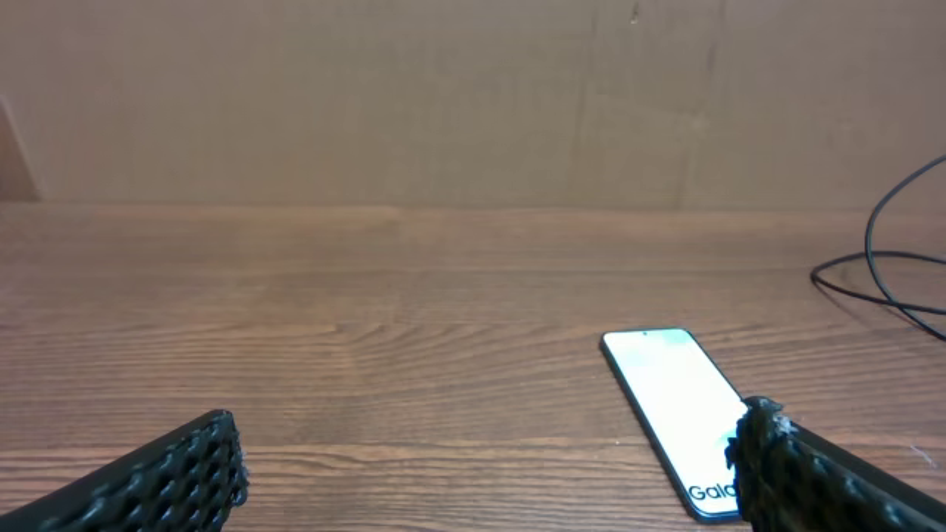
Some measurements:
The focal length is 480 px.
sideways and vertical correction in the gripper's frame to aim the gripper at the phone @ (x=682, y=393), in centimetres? The gripper should go 14.4 centimetres right and 15.2 centimetres down.
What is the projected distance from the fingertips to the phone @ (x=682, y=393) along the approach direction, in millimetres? 188 millimetres along the approach axis.
